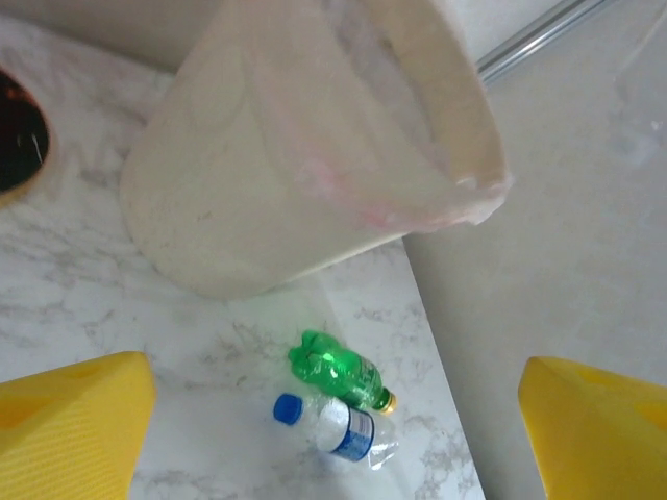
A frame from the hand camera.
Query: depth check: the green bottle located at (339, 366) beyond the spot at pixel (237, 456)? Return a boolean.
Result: true
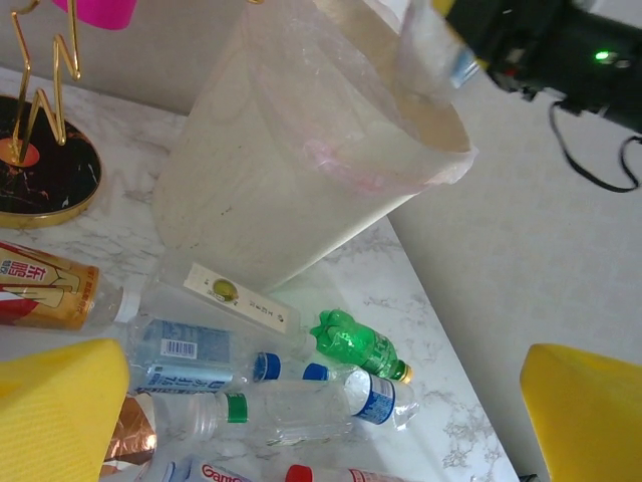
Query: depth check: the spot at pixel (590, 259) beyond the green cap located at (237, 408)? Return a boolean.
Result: true
